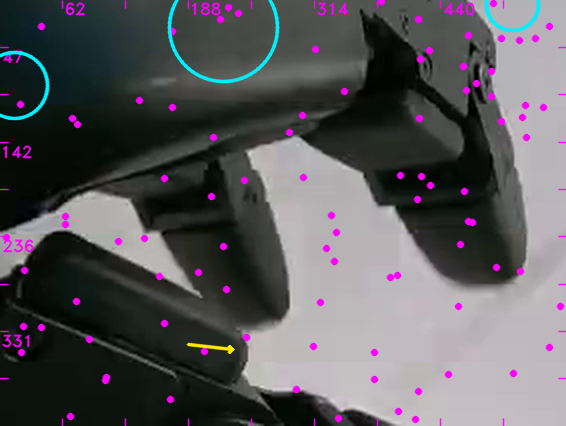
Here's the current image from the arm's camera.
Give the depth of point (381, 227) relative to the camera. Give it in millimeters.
It's roughly 588 mm from the lens.

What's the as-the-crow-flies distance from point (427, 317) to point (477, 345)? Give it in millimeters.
Just about 47 mm.

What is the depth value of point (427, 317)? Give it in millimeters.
It's about 606 mm away.

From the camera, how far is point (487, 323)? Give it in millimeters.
It's about 603 mm away.

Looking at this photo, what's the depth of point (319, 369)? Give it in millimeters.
622 mm, roughly.

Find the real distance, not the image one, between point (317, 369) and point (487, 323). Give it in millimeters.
~140 mm

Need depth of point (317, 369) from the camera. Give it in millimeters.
About 622 mm from the camera.

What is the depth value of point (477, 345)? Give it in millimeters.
Point (477, 345) sits about 607 mm away.

